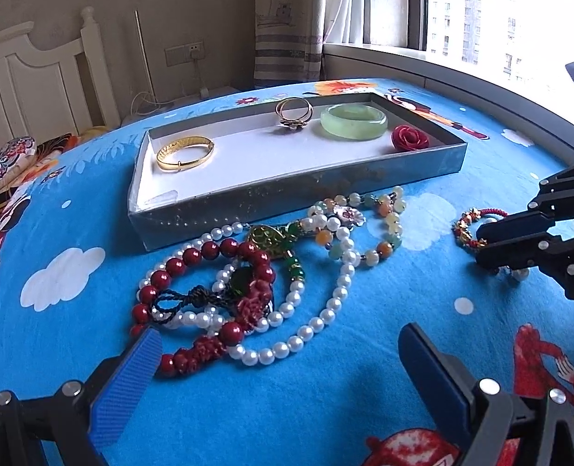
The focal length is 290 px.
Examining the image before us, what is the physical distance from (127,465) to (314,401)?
3.64 inches

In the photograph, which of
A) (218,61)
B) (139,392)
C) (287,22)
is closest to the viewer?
(139,392)

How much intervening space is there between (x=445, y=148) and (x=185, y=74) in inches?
47.52

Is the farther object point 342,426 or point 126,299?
point 126,299

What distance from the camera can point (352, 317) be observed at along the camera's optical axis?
13.9cm

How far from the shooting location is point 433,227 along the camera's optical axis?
0.186 metres

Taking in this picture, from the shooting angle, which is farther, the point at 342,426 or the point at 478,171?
the point at 478,171

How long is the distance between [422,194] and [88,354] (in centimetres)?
26.0

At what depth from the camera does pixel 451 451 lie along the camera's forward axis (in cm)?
8.1

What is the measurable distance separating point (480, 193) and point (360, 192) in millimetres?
121

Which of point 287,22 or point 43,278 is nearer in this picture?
point 43,278

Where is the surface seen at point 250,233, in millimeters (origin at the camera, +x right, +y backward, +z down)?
(-22, -171, 0)

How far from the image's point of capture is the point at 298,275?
0.154 m

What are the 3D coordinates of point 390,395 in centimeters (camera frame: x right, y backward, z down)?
(4.7, -10.7, 7.1)

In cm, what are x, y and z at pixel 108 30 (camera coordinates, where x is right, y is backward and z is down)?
(-71.8, -77.8, -84.5)

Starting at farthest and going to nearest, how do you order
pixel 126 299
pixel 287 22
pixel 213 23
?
pixel 213 23, pixel 287 22, pixel 126 299

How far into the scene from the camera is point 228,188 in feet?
0.564

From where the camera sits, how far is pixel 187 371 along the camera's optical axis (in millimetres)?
116

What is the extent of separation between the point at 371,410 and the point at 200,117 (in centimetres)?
31.0

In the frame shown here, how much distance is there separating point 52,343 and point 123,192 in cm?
15.9

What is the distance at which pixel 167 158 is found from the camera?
0.913 ft

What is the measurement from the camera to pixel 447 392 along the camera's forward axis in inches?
2.59

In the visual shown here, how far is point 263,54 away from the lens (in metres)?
0.924
